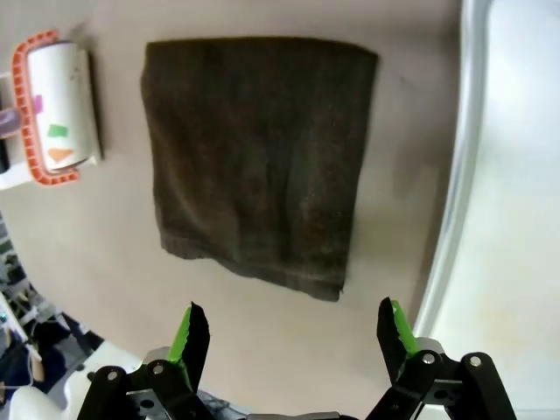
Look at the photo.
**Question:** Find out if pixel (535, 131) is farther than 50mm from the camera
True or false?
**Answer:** true

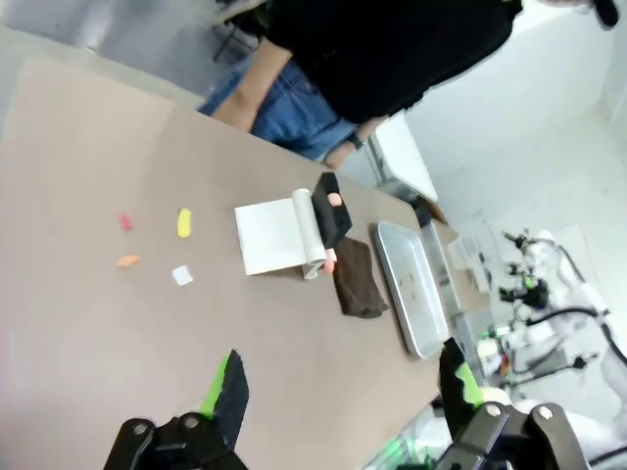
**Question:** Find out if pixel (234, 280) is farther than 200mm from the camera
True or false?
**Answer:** true

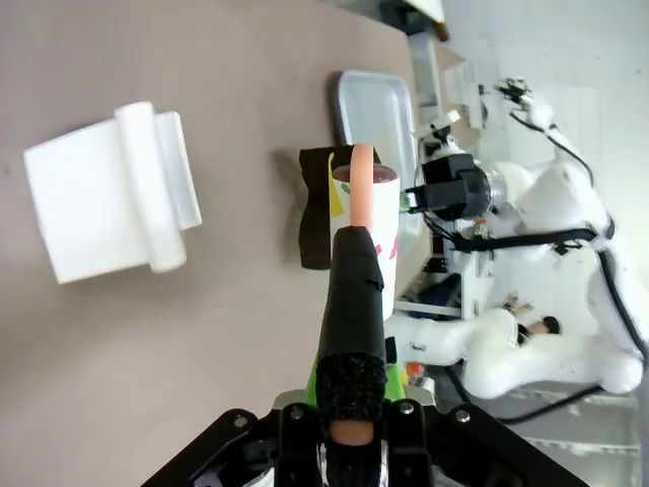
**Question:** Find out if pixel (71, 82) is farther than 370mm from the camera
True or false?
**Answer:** false

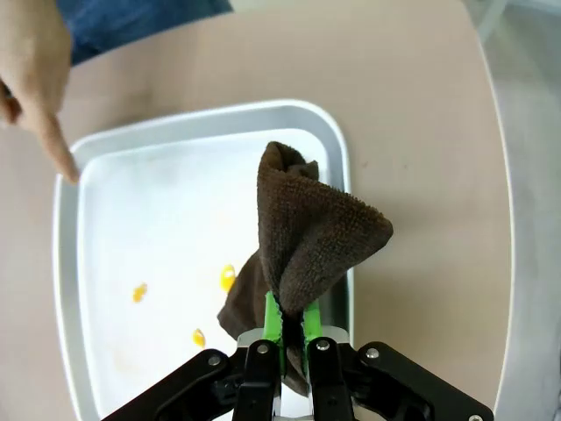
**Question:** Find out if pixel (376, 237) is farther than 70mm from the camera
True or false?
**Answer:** true

